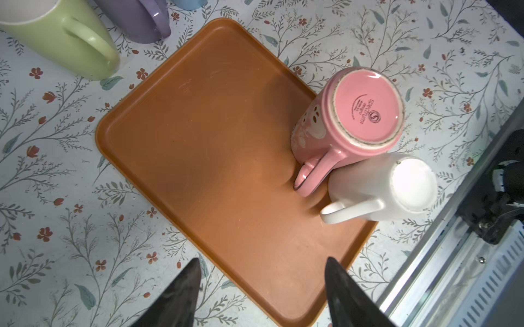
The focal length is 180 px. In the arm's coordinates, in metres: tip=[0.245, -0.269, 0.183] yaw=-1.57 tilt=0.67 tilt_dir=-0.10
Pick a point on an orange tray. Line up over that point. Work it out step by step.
Orange tray: pixel (193, 136)
Where the gripper would land: (251, 227)
Offset right in the image ≈ -0.084 m
Offset up in the image ≈ 0.121 m
Image right, in the arm's axes = (cos(yaw), sin(yaw)) = (cos(-1.57), sin(-1.57)) = (0.001, -1.000)
Image up, in the arm's axes = (-sin(yaw), cos(yaw)) = (1.000, 0.001)
Move = offset right * image right + offset up * image up = -0.084 * (0.001, -1.000) + 0.121 * (1.000, 0.001) = (0.121, 0.084) m
Target = tip + move = (0.245, -0.269) + (0.121, 0.084) = (0.366, -0.185) m
Length of the move = sqrt(0.121^2 + 0.084^2) = 0.147 m
Lined up before moving (within 0.02 m)? 0.147 >= 0.02, so no
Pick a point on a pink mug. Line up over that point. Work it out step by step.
Pink mug: pixel (348, 128)
Where the gripper would land: (251, 227)
Offset right in the image ≈ 0.085 m
Offset up in the image ≈ 0.093 m
Image right, in the arm's axes = (cos(yaw), sin(yaw)) = (cos(-1.57), sin(-1.57)) = (0.001, -1.000)
Image up, in the arm's axes = (-sin(yaw), cos(yaw)) = (1.000, 0.001)
Move = offset right * image right + offset up * image up = 0.085 * (0.001, -1.000) + 0.093 * (1.000, 0.001) = (0.093, -0.085) m
Target = tip + move = (0.245, -0.269) + (0.093, -0.085) = (0.338, -0.354) m
Length of the move = sqrt(0.093^2 + (-0.085)^2) = 0.126 m
Lined up before moving (within 0.02 m)? 0.126 >= 0.02, so no
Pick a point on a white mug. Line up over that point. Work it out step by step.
White mug: pixel (384, 187)
Where the gripper would land: (251, 227)
Offset right in the image ≈ 0.130 m
Offset up in the image ≈ 0.044 m
Image right, in the arm's axes = (cos(yaw), sin(yaw)) = (cos(-1.57), sin(-1.57)) = (0.001, -1.000)
Image up, in the arm's axes = (-sin(yaw), cos(yaw)) = (1.000, 0.001)
Move = offset right * image right + offset up * image up = 0.130 * (0.001, -1.000) + 0.044 * (1.000, 0.001) = (0.044, -0.130) m
Target = tip + move = (0.245, -0.269) + (0.044, -0.130) = (0.289, -0.399) m
Length of the move = sqrt(0.044^2 + (-0.130)^2) = 0.137 m
Lined up before moving (within 0.02 m)? 0.137 >= 0.02, so no
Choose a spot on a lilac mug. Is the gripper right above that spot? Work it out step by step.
Lilac mug: pixel (140, 17)
Where the gripper would land: (251, 227)
Offset right in the image ≈ -0.146 m
Offset up in the image ≈ 0.255 m
Image right, in the arm's axes = (cos(yaw), sin(yaw)) = (cos(-1.57), sin(-1.57)) = (0.001, -1.000)
Image up, in the arm's axes = (-sin(yaw), cos(yaw)) = (1.000, 0.001)
Move = offset right * image right + offset up * image up = -0.146 * (0.001, -1.000) + 0.255 * (1.000, 0.001) = (0.255, 0.146) m
Target = tip + move = (0.245, -0.269) + (0.255, 0.146) = (0.500, -0.123) m
Length of the move = sqrt(0.255^2 + 0.146^2) = 0.294 m
Lined up (within 0.02 m)? 0.294 >= 0.02, so no
